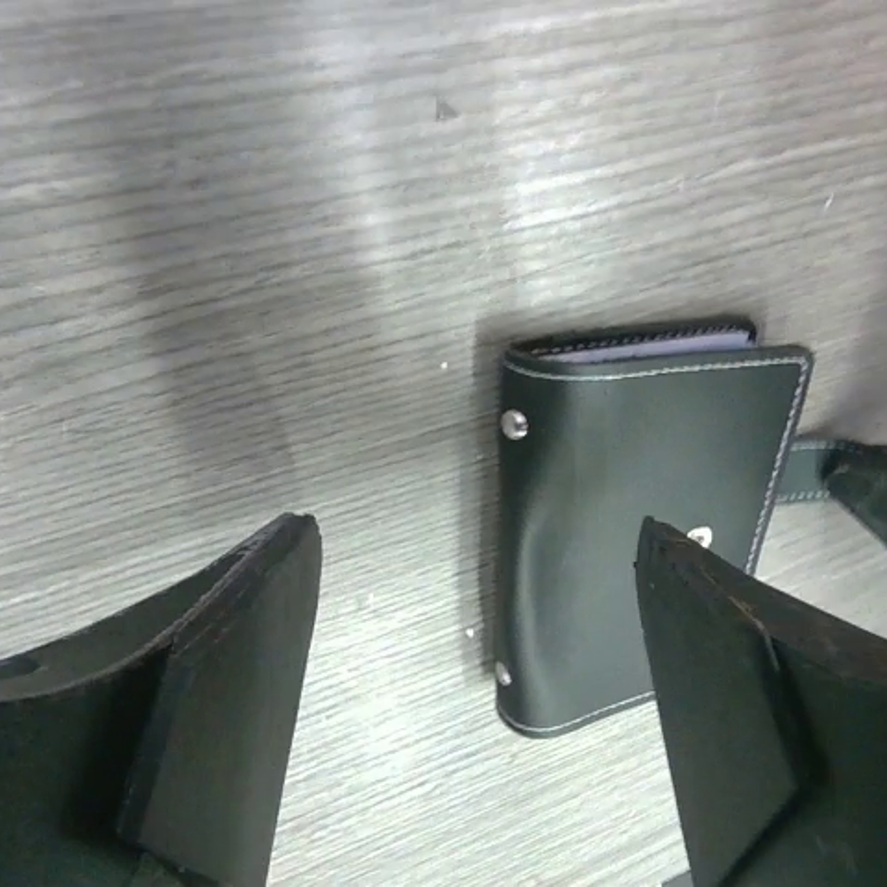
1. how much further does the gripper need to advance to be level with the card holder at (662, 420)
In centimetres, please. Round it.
3 cm.
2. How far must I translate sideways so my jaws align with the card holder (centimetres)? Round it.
Right by 4 cm.
